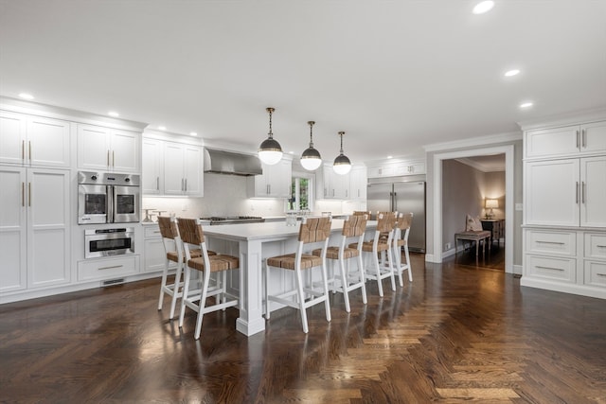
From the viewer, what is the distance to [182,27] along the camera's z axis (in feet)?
6.77

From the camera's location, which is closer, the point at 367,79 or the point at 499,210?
the point at 367,79

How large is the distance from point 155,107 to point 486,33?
3.48m

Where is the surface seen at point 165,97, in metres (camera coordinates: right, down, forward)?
(-1.54, -1.16, 3.42)

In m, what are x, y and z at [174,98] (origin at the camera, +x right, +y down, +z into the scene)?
(-1.45, -1.17, 3.46)

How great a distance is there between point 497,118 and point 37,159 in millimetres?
5908

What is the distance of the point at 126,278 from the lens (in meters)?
4.41

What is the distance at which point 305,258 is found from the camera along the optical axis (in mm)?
2934

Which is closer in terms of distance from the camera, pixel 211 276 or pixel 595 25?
pixel 595 25

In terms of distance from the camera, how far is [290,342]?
249cm

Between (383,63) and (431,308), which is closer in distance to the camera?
(383,63)

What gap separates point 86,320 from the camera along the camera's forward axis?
297cm

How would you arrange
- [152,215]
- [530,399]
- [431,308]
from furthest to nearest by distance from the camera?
[152,215] → [431,308] → [530,399]

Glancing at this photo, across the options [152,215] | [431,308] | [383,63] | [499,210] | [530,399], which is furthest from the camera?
[499,210]

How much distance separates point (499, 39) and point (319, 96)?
1.68 metres

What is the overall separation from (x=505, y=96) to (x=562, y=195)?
5.99 feet

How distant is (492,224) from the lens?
8.14m

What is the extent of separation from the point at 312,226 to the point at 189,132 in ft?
10.9

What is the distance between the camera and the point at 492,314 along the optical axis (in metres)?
3.12

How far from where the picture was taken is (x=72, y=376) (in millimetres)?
2023

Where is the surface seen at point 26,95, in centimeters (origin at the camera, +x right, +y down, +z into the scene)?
(-301, -116, 333)

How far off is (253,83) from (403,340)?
8.87 feet

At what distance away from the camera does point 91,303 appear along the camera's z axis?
3490mm
